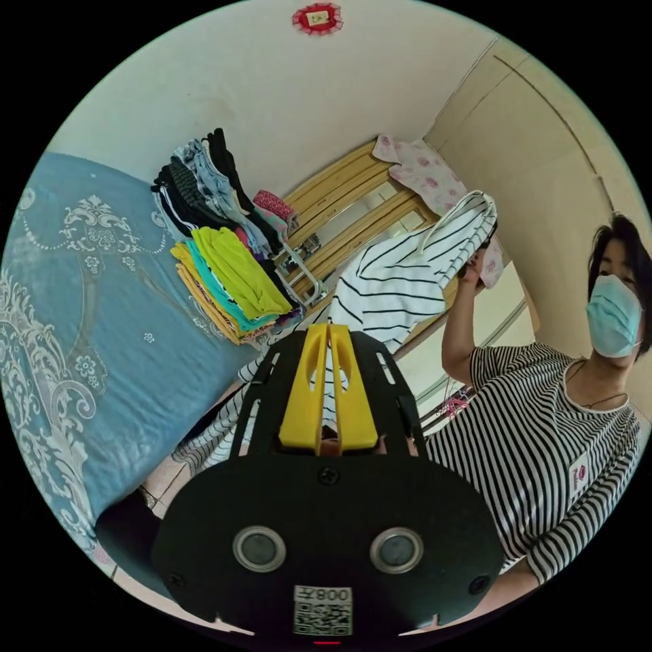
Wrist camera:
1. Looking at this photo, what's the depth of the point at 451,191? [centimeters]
I'd estimate 169.5 cm.
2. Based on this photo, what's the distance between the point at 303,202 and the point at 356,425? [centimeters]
The distance is about 234.1 cm.
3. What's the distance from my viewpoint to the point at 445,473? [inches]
Maybe 1.8 in.
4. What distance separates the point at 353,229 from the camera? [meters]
1.955 m from the camera.
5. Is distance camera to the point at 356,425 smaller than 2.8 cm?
Nope
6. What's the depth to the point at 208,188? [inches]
Roughly 24.2 in from the viewpoint.
